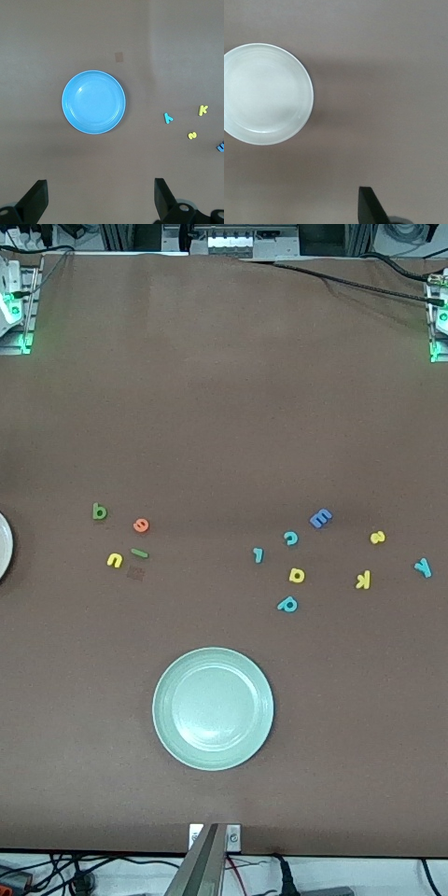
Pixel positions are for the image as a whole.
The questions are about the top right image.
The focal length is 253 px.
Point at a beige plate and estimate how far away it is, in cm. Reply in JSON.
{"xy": [260, 94], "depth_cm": 49.3}
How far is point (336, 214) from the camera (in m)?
0.576
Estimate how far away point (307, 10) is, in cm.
45.1
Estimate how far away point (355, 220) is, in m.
0.580
